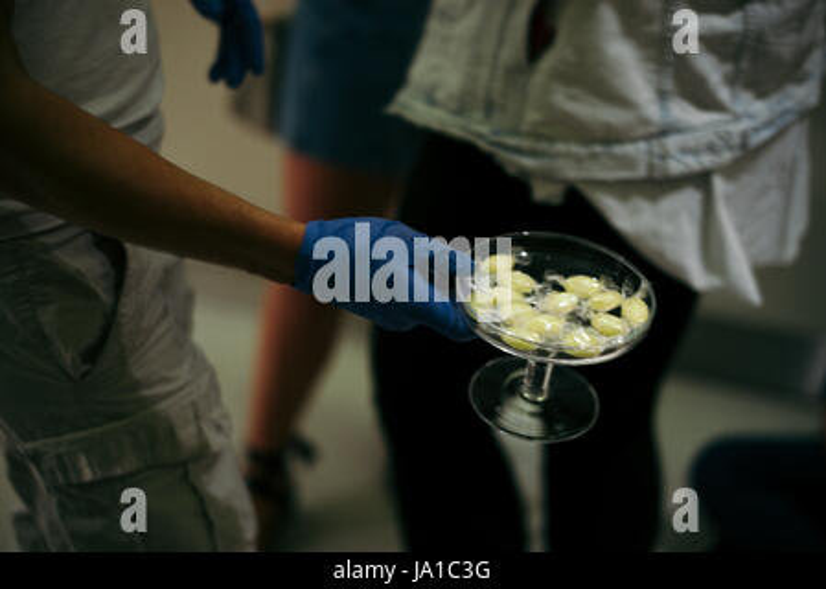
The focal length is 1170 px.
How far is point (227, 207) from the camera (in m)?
0.846
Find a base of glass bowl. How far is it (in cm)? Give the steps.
Position in the image: (528, 413)
Endpoints: (471, 389), (596, 415)
Size in the image = sqrt((596 - 471)**2 + (415 - 389)**2) = 128 px
Actual size ~ 10.6 cm
Depth = focal length * actual size / size in the image = 1170 * 10.6 / 128 = 96.9 cm
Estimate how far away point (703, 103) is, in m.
0.989
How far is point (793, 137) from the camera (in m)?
1.048
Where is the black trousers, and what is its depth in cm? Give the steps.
Position in the image: (442, 372)
Endpoints: (464, 144), (552, 549)
Size in the image = sqrt((552 - 464)**2 + (549 - 144)**2) = 414 px
Actual size ~ 40.6 cm
Depth = focal length * actual size / size in the image = 1170 * 40.6 / 414 = 114.7 cm
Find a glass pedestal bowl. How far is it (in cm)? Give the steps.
Position in the image: (549, 328)
Endpoints: (521, 437), (573, 238)
Size in the image = sqrt((573 - 521)**2 + (437 - 238)**2) = 206 px
Actual size ~ 16.5 cm
Depth = focal length * actual size / size in the image = 1170 * 16.5 / 206 = 93.7 cm
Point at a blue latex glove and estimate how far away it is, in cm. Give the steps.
Position in the image: (370, 267)
Endpoints: (302, 242), (473, 334)
Size in the image = sqrt((473 - 302)**2 + (334 - 242)**2) = 194 px
Actual size ~ 14.7 cm
Depth = focal length * actual size / size in the image = 1170 * 14.7 / 194 = 88.7 cm
